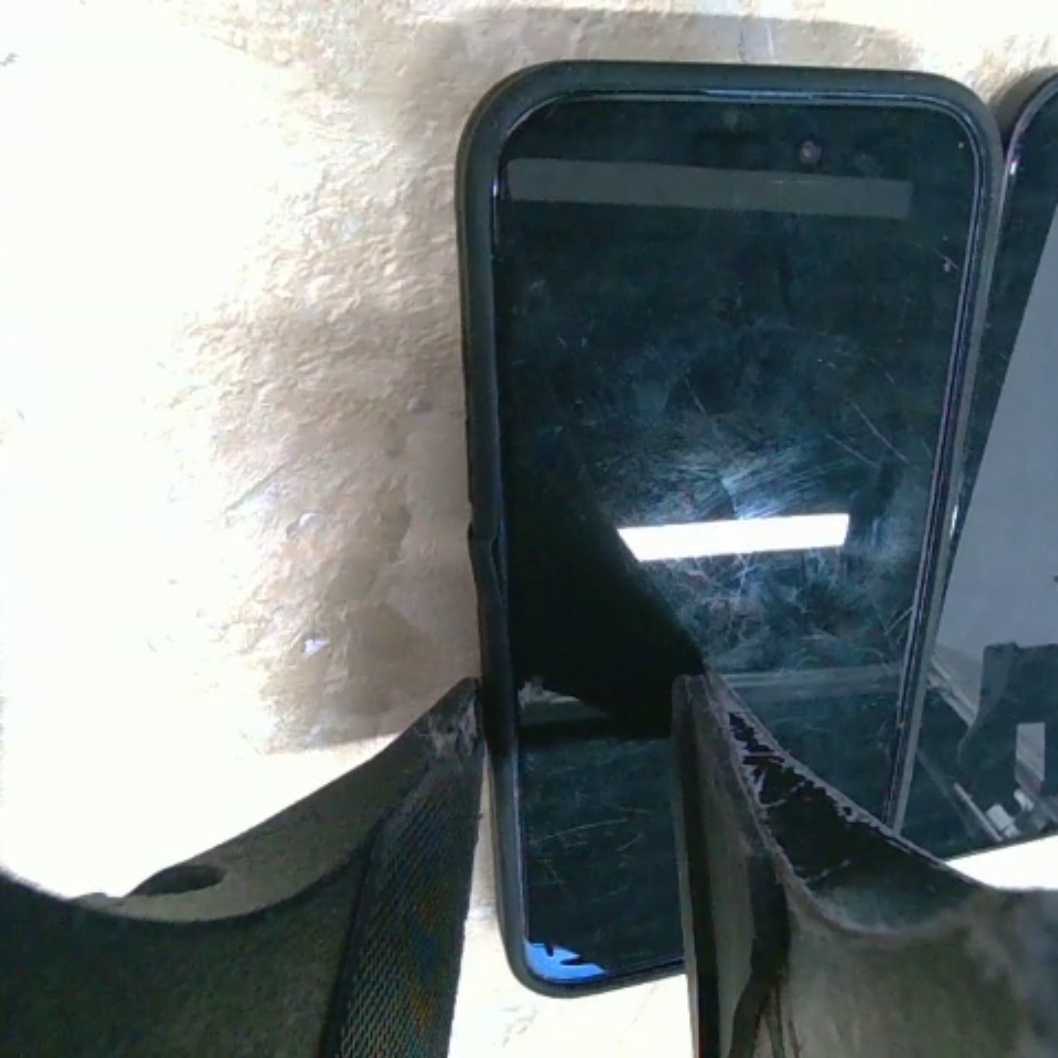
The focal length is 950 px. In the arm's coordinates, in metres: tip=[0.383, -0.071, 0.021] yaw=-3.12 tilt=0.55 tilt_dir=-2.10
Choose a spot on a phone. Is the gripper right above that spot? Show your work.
Phone: at (726, 214)
Where the gripper would land: (597, 697)
Gap right in the image ≈ 0.017 m
Gap up in the image ≈ 0.072 m
Image right, in the arm's axes = (cos(yaw), sin(yaw)) = (cos(-3.12), sin(-3.12)) = (-1.000, -0.022)
Image up, in the arm's axes = (-sin(yaw), cos(yaw)) = (0.022, -1.000)
Move = gap right × image right + gap up × image up = 0.017 × (-1.000, -0.022) + 0.072 × (0.022, -1.000) = (-0.015, -0.072) m
New position = tip + move = (0.383, -0.071) + (-0.015, -0.072) = (0.368, -0.143) m
Distance to move = √((-0.015)² + (-0.072)²) = 0.074 m
Lined up (within 0.02 m)? 0.074 ≥ 0.02, so no
